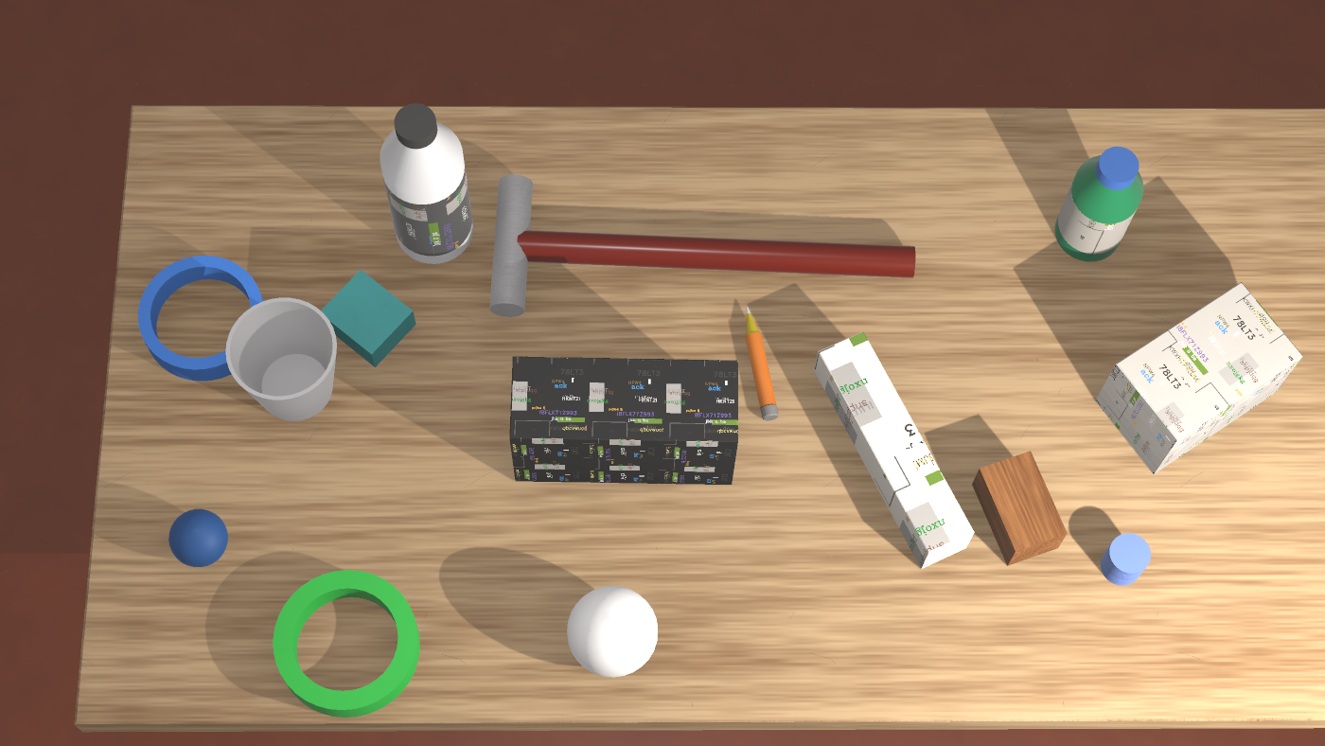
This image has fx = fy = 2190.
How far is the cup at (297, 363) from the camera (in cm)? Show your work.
Physical span ~ 8.8 cm
Opposite edges: (243, 313), (330, 394)
Span in the image = sqrt((330 - 243)**2 + (394 - 313)**2) = 119 px
Distance = focal length * physical span / span in the image = 2190 * 8.8 / 119 = 161.9 cm
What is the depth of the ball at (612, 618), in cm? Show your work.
Physical span ~ 6.4 cm
Opposite edges: (612, 586), (612, 676)
Span in the image = 676 - 586 = 90 px
Distance = focal length * physical span / span in the image = 2190 * 6.4 / 90 = 155.7 cm
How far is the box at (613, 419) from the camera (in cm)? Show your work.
Physical span ~ 16.3 cm
Opposite edges: (510, 418), (737, 422)
Span in the image = sqrt((737 - 510)**2 + (422 - 418)**2) = 227 px
Distance = focal length * physical span / span in the image = 2190 * 16.3 / 227 = 157.3 cm
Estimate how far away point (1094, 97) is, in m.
2.49
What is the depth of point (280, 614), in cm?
158.8
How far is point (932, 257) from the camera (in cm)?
172.9
